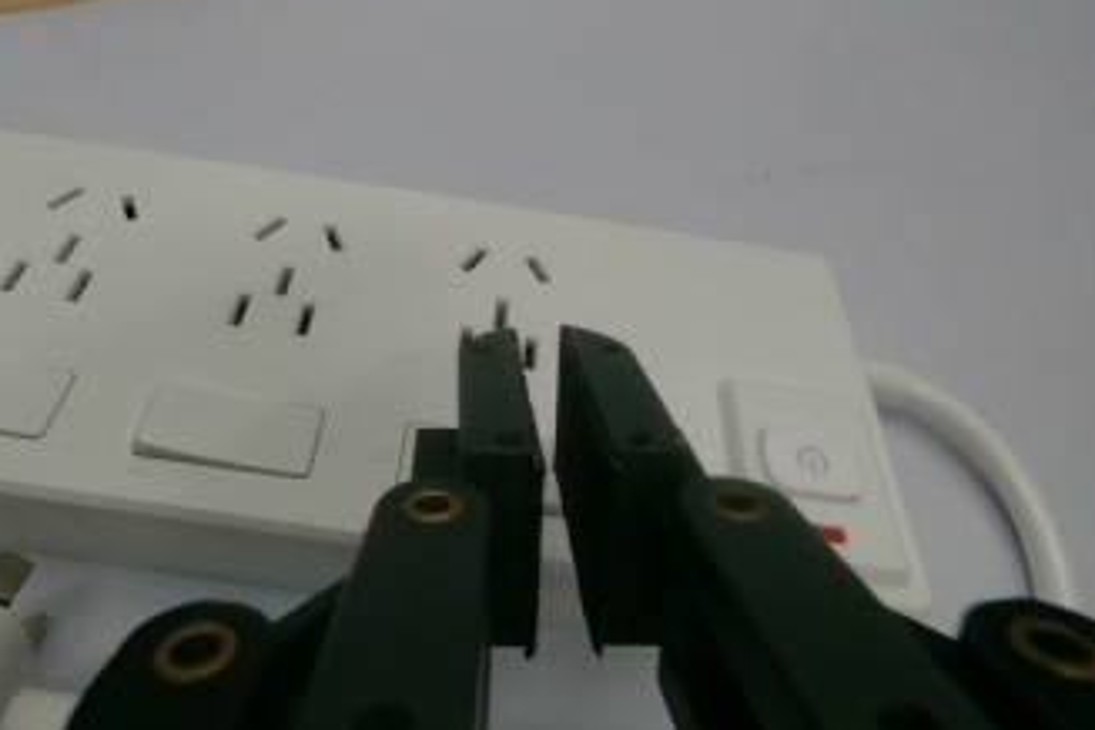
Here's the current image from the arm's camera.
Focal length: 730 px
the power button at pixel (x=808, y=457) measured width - 0.7 inches.
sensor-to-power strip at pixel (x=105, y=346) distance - 5.2 inches.
